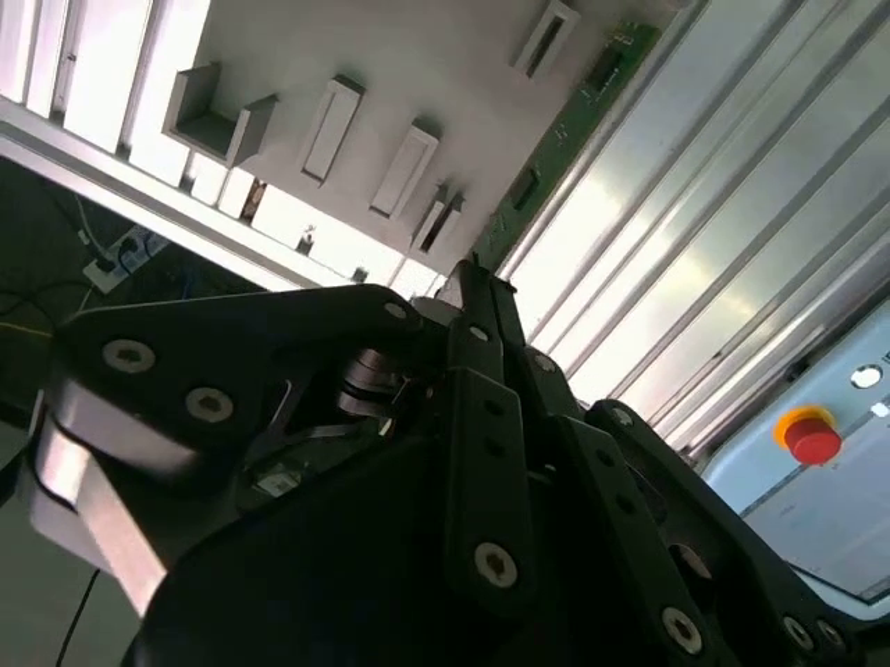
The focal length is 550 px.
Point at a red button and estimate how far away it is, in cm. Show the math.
Location: (814, 443)
Edges: (794, 424), (829, 459)
Size in the image = sqrt((829 - 794)^2 + (459 - 424)^2) = 49 px
Actual size: about 2.9 cm
Distance = focal length * actual size / size in the image = 550 * 2.9 / 49 = 32.6 cm
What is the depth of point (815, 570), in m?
0.438
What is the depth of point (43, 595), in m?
1.305
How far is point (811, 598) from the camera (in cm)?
9.1
